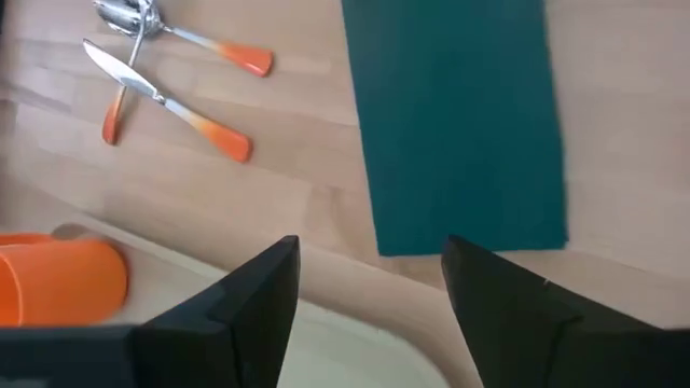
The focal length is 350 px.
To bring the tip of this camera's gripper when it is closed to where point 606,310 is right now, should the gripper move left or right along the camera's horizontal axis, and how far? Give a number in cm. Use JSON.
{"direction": "right", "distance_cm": 3.6}

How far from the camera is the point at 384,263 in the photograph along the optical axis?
25.0 cm

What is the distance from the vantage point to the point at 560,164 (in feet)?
0.65

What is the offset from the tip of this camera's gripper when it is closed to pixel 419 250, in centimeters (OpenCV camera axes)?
(4.0, 2.1, 12.3)

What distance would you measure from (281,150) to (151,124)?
15.3cm

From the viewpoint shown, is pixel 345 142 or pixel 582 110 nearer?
pixel 582 110

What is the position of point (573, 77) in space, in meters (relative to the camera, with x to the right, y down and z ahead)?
(0.136, -0.067, 0.205)

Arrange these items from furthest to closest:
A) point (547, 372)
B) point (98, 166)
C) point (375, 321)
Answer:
point (98, 166) > point (375, 321) > point (547, 372)

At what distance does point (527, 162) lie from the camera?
8.13 inches

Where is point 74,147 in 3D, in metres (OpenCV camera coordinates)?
(-0.301, -0.049, 0.386)

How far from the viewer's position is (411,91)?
236 mm

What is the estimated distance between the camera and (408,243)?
236 mm

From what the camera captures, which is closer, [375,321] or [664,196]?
[664,196]

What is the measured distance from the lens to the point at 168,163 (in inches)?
13.03

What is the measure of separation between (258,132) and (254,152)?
0.02 metres

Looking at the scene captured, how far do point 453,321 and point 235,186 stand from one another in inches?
7.94

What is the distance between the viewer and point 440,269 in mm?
235

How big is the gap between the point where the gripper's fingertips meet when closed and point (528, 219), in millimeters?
137

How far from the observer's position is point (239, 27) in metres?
0.30

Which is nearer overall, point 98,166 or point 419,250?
point 419,250

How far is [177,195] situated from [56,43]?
25.9cm

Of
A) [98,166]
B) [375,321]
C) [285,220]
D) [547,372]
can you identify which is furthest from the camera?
[98,166]

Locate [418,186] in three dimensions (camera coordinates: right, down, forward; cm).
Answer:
(5.0, -0.3, 23.4)

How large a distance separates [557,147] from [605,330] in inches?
6.89

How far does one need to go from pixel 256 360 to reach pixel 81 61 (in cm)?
45.4

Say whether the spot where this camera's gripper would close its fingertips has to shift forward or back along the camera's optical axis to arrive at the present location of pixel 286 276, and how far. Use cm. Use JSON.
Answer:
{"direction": "back", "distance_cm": 2.4}

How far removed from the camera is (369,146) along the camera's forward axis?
249 millimetres
